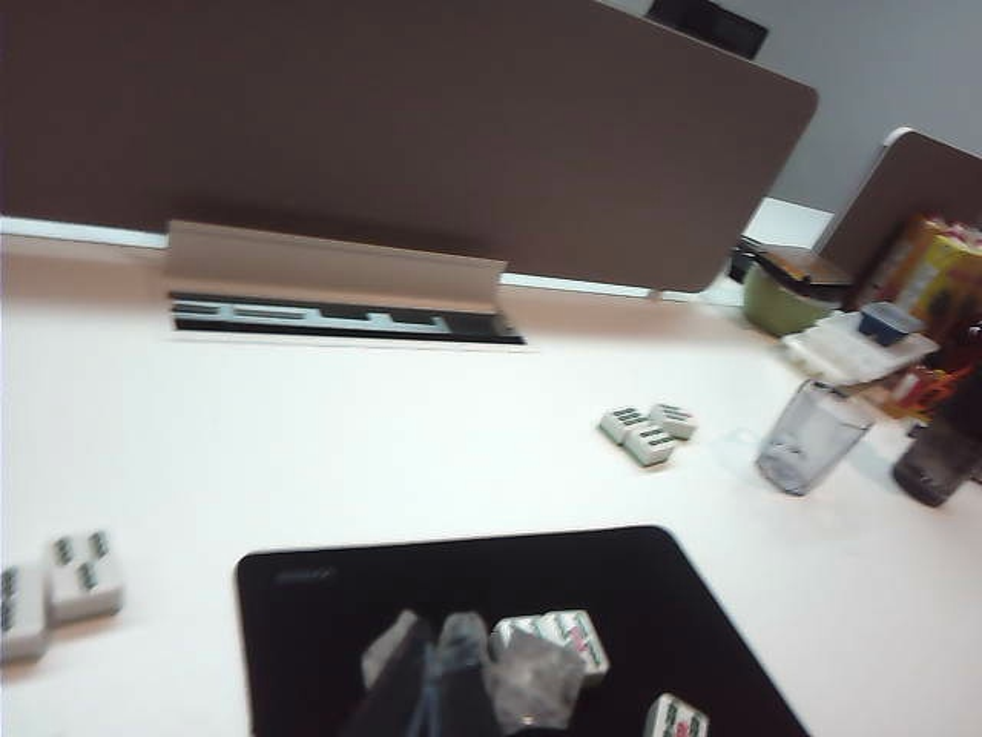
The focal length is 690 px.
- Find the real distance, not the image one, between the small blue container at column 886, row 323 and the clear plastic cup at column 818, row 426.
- 39.8 centimetres
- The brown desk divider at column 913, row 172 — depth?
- 113.5 centimetres
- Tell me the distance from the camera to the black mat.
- 42.2 centimetres
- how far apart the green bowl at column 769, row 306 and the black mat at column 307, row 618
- 89.8 centimetres
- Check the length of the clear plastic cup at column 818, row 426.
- 11.9 centimetres
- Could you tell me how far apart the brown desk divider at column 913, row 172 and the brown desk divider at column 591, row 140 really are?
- 64.1 centimetres
